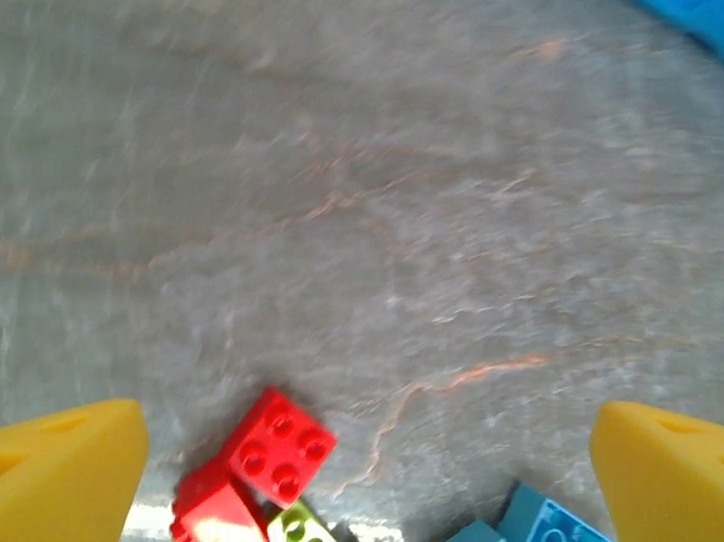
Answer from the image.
[request] Two claims: the blue brick @ column 535, row 517 is to the left of the red lego @ column 276, row 448, or the blue brick @ column 535, row 517 is to the right of the red lego @ column 276, row 448, from the camera's view. Which direction appears in the true claim: left or right?
[A] right
[B] left
[reply] [A] right
[request] If a tracker's offset is estimated x minus true x (rightward positive), and it put the estimate on the blue brick @ column 535, row 517 when the truth was the red lego @ column 276, row 448, is the offset positive or negative?
[A] positive
[B] negative
[reply] [A] positive
